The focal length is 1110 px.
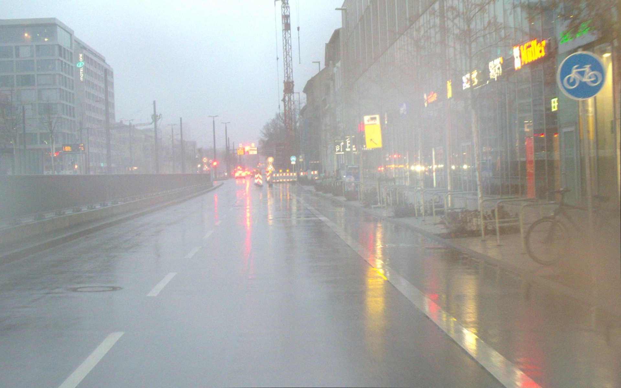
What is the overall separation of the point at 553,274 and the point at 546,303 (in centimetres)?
41

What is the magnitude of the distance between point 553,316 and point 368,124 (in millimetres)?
28850

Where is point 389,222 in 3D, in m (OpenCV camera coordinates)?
(3.12, 1.23, 42.56)

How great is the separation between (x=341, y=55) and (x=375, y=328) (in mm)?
10467

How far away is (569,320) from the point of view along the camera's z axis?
13.9 metres

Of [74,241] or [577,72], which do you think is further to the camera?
[74,241]

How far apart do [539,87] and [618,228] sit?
2001 mm

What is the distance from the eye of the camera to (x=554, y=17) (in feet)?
45.5

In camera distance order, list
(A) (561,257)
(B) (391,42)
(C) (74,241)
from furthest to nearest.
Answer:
(B) (391,42)
(C) (74,241)
(A) (561,257)

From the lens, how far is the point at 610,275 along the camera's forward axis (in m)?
13.9

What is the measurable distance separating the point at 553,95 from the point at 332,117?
28.6 metres

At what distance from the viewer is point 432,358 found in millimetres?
41836

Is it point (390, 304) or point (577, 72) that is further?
point (390, 304)

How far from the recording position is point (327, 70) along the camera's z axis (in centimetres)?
4240

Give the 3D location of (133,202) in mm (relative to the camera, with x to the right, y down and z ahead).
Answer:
(-6296, 447, 39968)

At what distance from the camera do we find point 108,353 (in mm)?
9533

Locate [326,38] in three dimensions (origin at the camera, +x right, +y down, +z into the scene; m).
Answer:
(0.70, -5.74, 42.24)

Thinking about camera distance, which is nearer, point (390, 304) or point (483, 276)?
point (483, 276)

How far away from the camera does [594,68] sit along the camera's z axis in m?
13.8

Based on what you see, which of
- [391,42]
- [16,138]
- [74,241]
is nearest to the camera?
[74,241]

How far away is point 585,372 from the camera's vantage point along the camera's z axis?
13.7 m

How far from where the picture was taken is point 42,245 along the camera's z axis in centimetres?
2220

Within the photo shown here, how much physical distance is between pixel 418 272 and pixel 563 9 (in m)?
29.1
